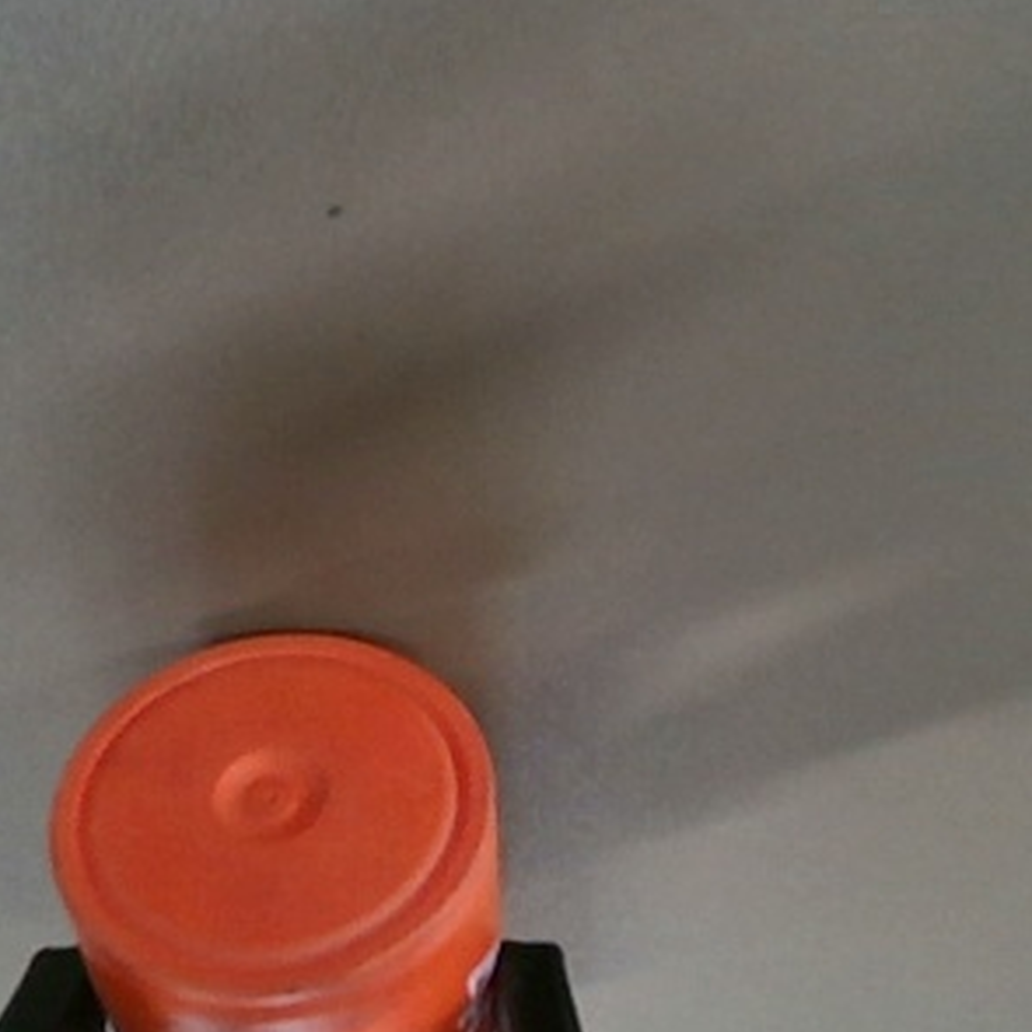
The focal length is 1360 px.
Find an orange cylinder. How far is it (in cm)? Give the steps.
Location: (295, 956)
Endpoints: (93, 982), (495, 967)
Size in the image = sqrt((495 - 93)^2 + (982 - 967)^2) = 402 px
Physical size: about 4.0 cm
Distance from the camera = focal length * physical size / size in the image = 1360 * 4.0 / 402 = 13.5 cm
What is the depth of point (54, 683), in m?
0.159
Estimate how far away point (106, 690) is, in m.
0.160
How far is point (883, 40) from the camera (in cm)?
11.0
